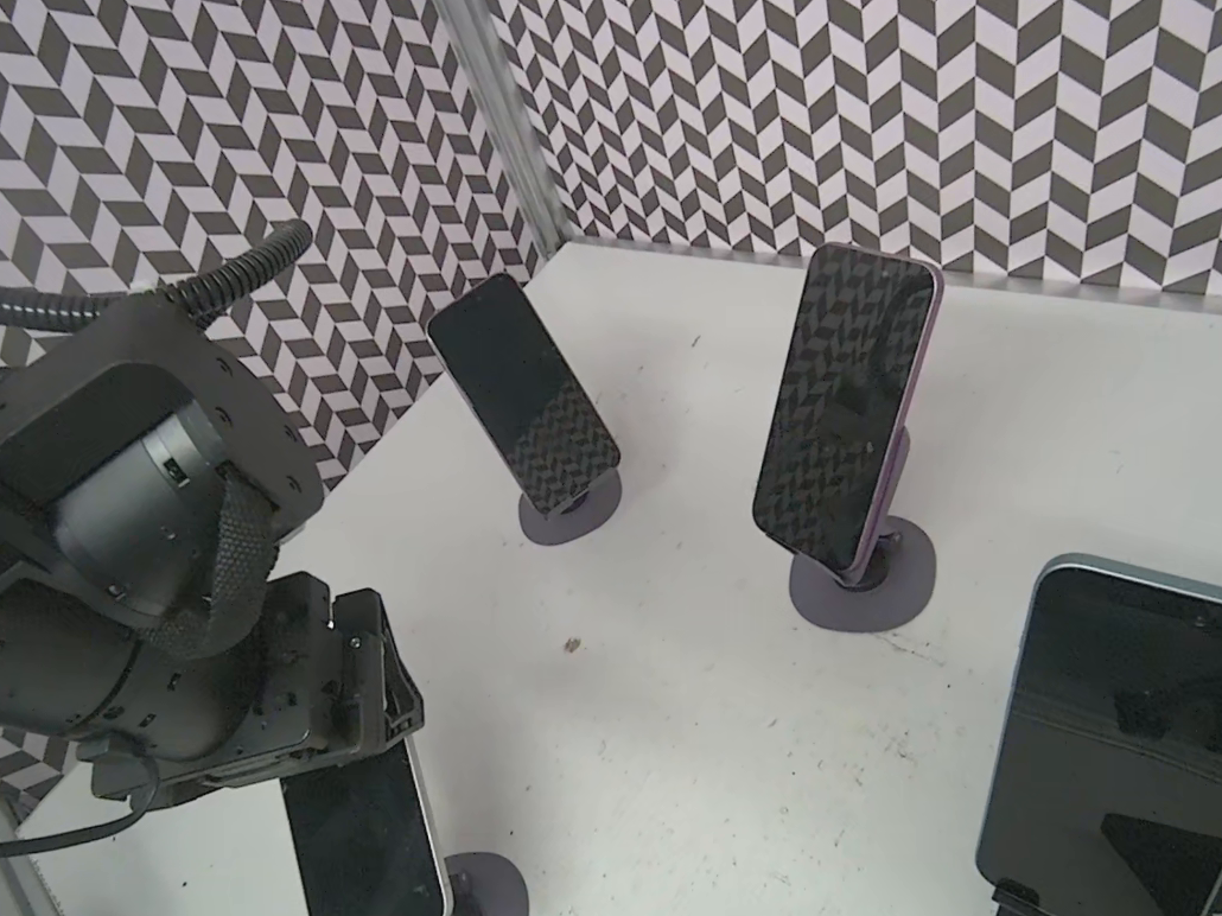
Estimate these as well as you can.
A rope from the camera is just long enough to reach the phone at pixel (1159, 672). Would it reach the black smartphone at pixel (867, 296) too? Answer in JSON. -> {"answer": "no"}
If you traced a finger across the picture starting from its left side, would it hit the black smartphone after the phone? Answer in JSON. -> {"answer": "no"}
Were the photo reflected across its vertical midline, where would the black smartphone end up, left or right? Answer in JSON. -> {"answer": "left"}
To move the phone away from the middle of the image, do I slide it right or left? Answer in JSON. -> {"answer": "right"}
